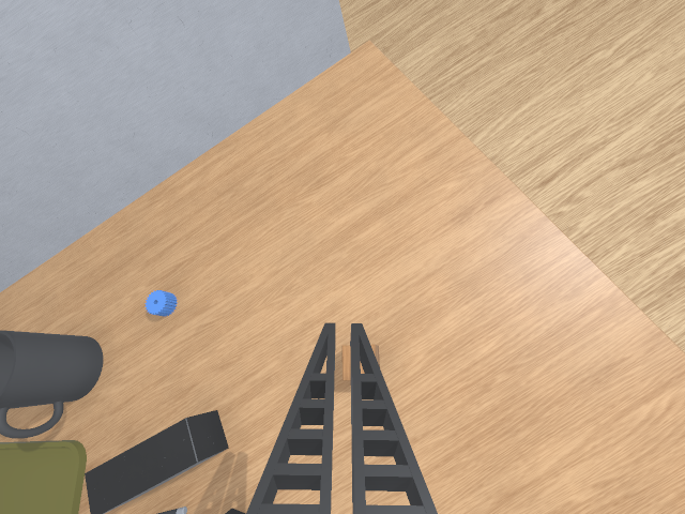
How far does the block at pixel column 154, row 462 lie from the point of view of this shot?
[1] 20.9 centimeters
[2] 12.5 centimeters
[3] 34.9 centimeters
[3]
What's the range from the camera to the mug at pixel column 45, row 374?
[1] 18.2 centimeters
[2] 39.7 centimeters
[2]
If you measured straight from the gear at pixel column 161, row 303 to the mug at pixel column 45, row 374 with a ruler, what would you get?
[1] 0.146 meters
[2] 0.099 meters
[1]
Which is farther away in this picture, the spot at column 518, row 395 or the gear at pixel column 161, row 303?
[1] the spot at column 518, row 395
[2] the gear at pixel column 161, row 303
[2]
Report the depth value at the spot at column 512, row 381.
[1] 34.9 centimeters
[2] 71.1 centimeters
[1]
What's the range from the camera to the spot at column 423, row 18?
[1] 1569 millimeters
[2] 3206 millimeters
[1]
